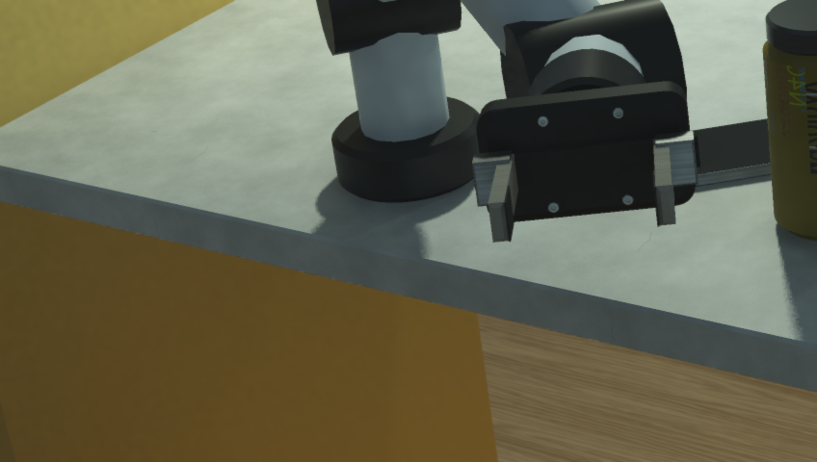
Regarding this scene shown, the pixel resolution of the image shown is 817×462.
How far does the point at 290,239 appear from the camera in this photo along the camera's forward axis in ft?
4.339

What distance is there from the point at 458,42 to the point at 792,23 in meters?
0.443

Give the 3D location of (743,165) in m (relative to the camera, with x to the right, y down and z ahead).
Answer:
(0.206, -0.041, 1.295)

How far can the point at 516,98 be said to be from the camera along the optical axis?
0.972 m

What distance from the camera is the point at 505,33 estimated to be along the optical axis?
1.108 m

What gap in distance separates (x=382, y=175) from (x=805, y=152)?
279mm

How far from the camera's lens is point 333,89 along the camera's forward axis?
1.520m

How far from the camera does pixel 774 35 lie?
116.7 centimetres

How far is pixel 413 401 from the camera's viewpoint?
6.636 ft

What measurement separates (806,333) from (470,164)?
29.6cm

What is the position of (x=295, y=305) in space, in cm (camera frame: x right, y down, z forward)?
(-10.0, 6.6, 185.3)

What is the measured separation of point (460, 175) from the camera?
1.333 metres

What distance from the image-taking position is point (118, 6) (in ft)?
5.311

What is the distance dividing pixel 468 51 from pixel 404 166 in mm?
255

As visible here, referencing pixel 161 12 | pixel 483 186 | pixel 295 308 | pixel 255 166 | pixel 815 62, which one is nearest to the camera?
pixel 483 186

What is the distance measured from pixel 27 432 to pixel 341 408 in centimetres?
39.0

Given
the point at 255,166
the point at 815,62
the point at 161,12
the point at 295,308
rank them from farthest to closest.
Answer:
1. the point at 295,308
2. the point at 161,12
3. the point at 255,166
4. the point at 815,62

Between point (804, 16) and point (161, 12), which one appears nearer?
point (804, 16)

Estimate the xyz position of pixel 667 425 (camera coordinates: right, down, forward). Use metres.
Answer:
(0.309, 0.233, 2.519)

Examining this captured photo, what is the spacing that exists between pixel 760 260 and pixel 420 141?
243mm

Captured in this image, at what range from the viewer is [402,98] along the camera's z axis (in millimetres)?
1320

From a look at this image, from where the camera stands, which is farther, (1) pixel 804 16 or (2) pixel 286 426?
(2) pixel 286 426

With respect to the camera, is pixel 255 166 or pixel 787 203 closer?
pixel 787 203
